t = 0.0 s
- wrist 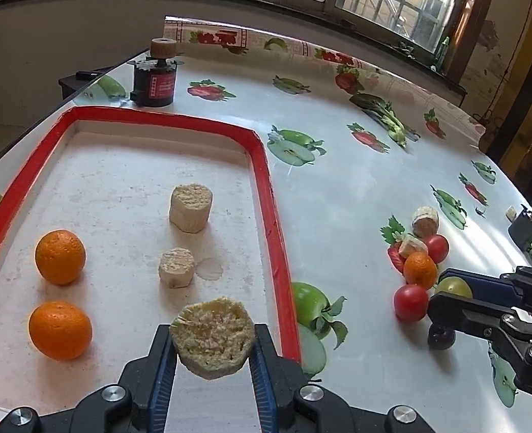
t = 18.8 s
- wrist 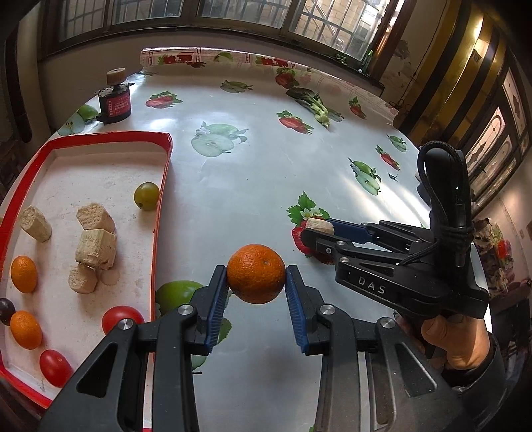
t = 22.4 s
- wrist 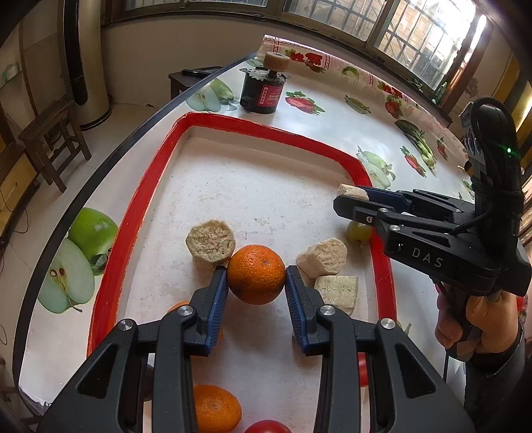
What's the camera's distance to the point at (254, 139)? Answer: Approx. 207 millimetres
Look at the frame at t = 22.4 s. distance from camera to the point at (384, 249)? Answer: Approx. 107 millimetres
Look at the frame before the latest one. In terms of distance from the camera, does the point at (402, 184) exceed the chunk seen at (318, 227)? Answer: Yes
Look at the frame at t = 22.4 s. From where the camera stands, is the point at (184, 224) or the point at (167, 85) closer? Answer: The point at (184, 224)
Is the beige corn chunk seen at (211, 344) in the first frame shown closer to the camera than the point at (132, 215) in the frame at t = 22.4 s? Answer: Yes
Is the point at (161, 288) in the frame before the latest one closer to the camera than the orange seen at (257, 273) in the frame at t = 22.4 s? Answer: No
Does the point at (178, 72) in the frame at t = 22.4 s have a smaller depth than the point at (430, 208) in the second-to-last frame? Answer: No
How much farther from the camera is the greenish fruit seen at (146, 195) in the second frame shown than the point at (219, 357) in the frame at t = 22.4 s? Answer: 64 millimetres
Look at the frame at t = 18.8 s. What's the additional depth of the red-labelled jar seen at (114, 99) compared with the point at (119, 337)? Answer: Approx. 174 millimetres
